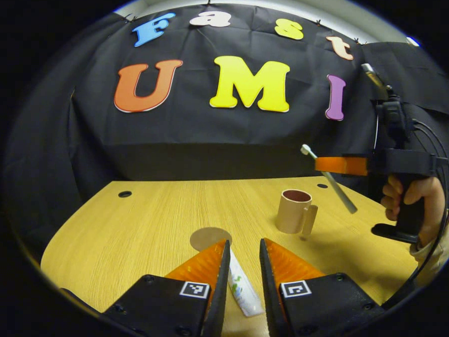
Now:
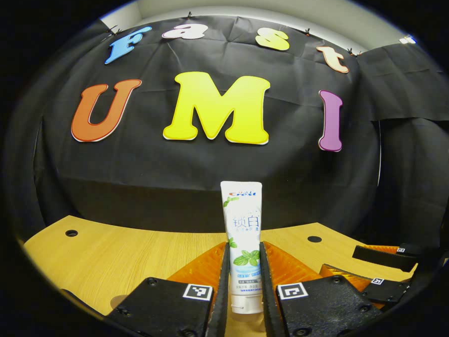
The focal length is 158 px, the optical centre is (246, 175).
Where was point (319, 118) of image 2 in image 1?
[327, 95]
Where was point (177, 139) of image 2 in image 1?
[221, 107]
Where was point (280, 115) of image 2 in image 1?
[296, 92]
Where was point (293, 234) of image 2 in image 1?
[306, 182]
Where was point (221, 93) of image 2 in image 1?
[253, 73]
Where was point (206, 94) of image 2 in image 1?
[241, 74]
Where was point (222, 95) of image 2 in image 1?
[254, 75]
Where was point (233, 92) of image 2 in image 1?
[262, 73]
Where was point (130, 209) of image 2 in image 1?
[182, 163]
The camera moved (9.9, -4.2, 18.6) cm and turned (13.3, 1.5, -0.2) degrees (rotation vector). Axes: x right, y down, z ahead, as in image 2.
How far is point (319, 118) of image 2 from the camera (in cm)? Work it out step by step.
Same point in image 1: (327, 95)
Lens distortion: too large to triangulate
Depth ≈ 58.1 cm
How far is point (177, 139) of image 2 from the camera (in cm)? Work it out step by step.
Same point in image 1: (221, 107)
Lens distortion: too large to triangulate
Depth ≈ 44.3 cm
